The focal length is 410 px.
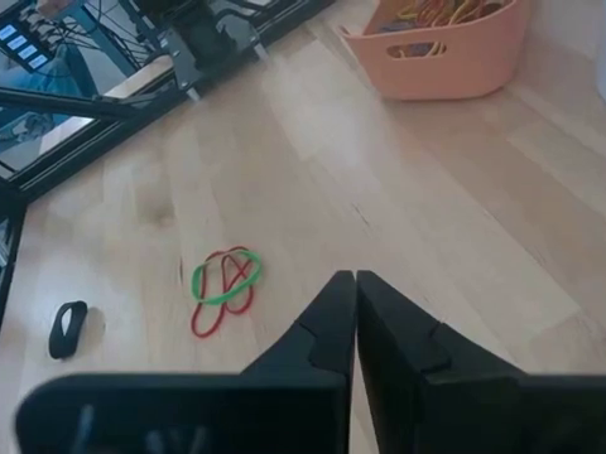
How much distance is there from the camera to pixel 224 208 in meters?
0.401

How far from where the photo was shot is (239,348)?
30.3cm

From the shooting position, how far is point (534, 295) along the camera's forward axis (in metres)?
0.233

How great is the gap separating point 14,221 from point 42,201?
43mm

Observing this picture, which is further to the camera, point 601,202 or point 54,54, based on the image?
point 54,54

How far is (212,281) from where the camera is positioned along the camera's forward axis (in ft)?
1.157

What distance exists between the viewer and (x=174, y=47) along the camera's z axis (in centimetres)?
56.7

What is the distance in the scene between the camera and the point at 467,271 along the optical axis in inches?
10.20

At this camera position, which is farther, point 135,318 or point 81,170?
point 81,170

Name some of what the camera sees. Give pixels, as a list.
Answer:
- single black band [68, 329]

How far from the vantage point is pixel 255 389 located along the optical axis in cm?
3.5

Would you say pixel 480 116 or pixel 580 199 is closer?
pixel 580 199

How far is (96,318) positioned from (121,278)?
0.142 ft

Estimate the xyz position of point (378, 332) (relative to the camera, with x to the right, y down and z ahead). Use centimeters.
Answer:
(1.6, 2.2, 8.5)

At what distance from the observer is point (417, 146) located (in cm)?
33.7

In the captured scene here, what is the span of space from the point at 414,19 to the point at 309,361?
0.422 meters

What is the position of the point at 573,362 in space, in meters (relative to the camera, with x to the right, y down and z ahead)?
(0.141, 0.071, 0.207)

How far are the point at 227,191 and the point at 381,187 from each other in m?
0.163
